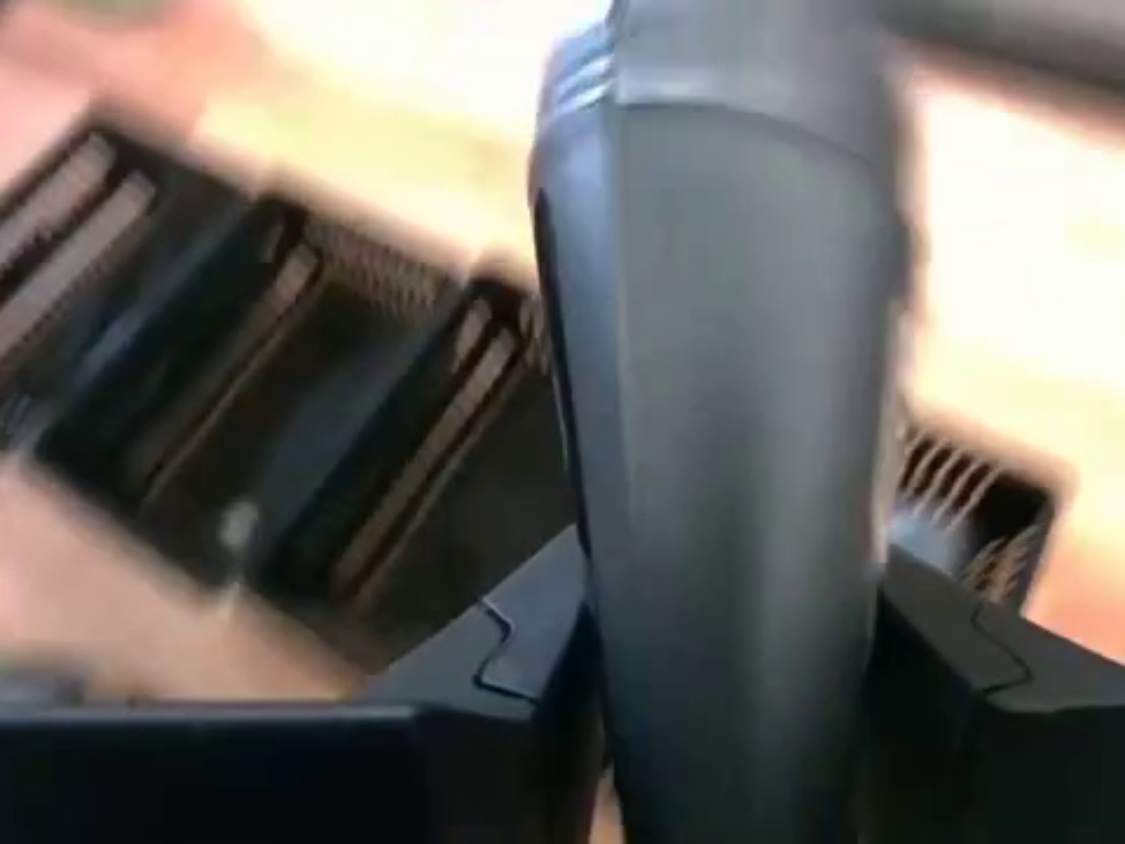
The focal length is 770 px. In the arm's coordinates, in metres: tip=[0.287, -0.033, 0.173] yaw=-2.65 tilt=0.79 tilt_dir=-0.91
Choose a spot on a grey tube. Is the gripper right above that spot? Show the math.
Grey tube: at (720, 352)
Where the gripper would land: (723, 552)
Offset right in the image ≈ 0.004 m
Offset up in the image ≈ 0.001 m
Image right, in the arm's axes = (cos(yaw), sin(yaw)) = (cos(-2.65), sin(-2.65)) = (-0.882, -0.472)
Image up, in the arm's axes = (-sin(yaw), cos(yaw)) = (0.472, -0.882)
Move = offset right × image right + offset up × image up = 0.004 × (-0.882, -0.472) + 0.001 × (0.472, -0.882) = (-0.003, -0.003) m
Goal = tip + move = (0.287, -0.033) + (-0.003, -0.003) = (0.284, -0.036) m
Distance to move = √((-0.003)² + (-0.003)²) = 0.004 m
Lined up (within 0.02 m)? 0.004 < 0.02, so yes
